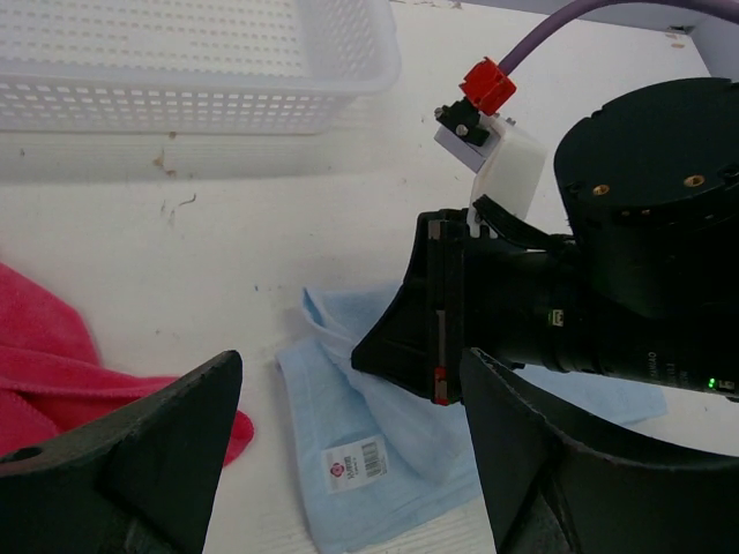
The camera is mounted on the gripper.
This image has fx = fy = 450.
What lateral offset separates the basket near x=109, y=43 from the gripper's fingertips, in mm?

left 221 millimeters

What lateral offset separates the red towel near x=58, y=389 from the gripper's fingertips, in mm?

left 176 millimeters

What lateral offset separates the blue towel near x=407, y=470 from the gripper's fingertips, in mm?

right 31 millimeters

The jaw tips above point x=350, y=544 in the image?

yes

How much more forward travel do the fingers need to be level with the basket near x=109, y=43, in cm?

33.0 centimeters

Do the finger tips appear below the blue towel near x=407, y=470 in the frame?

no

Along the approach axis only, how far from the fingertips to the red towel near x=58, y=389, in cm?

4.6 centimeters

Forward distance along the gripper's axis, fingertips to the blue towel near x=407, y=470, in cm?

3.9 centimeters

